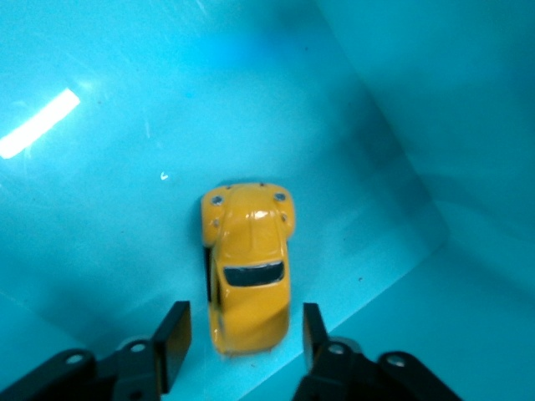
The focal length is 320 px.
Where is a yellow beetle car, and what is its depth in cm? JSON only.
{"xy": [248, 271], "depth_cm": 15.5}
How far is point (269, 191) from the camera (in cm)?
16.5
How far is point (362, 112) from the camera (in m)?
0.179
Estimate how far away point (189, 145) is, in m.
0.167
